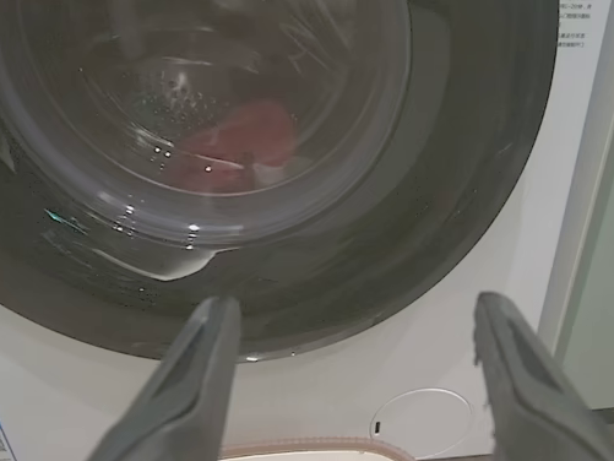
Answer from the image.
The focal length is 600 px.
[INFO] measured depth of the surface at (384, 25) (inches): 17.2
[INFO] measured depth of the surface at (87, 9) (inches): 17.5
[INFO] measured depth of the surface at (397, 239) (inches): 19.0
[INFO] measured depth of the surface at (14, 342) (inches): 22.3
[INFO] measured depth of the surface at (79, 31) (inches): 17.9
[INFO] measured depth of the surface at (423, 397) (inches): 24.8
